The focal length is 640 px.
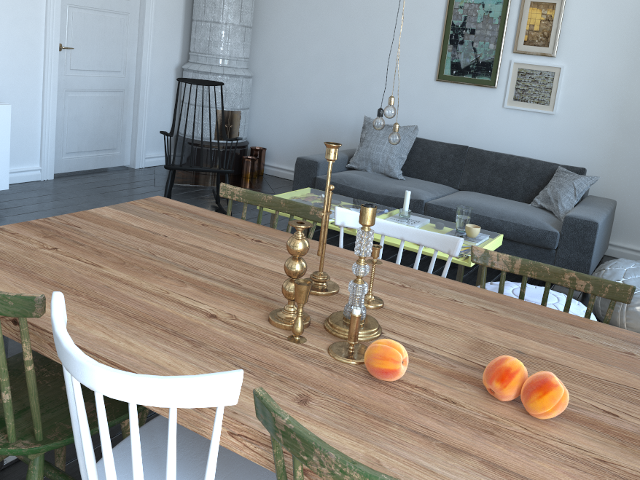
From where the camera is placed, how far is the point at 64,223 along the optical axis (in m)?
2.09

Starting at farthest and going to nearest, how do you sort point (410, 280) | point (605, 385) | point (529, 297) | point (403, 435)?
1. point (529, 297)
2. point (410, 280)
3. point (605, 385)
4. point (403, 435)

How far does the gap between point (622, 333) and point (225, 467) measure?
1.06 m

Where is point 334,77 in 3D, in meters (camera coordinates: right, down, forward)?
(0.14, -1.60, 6.21)

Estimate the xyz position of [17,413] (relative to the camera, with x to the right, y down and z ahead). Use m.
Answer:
(-0.71, 0.40, 1.57)

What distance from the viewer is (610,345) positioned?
164cm

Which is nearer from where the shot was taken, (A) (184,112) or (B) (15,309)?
(B) (15,309)

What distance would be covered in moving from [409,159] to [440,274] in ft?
4.98

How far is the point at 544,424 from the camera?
125cm

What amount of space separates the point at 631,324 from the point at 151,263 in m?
2.78

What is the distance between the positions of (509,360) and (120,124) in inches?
217

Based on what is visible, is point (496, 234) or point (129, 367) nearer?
point (129, 367)

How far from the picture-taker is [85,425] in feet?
3.90

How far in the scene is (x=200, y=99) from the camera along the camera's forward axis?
20.6 ft

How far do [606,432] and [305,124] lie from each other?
5495 millimetres

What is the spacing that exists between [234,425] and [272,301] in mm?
551

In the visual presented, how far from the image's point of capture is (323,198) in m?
12.0

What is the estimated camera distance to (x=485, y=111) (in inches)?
217

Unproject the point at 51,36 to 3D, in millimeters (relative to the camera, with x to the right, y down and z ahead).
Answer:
(-2203, -1669, 5154)

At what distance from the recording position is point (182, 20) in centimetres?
637

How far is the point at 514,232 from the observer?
4.39 meters

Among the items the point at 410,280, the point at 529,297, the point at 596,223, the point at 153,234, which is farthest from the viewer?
the point at 596,223

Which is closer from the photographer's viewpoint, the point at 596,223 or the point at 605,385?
the point at 605,385
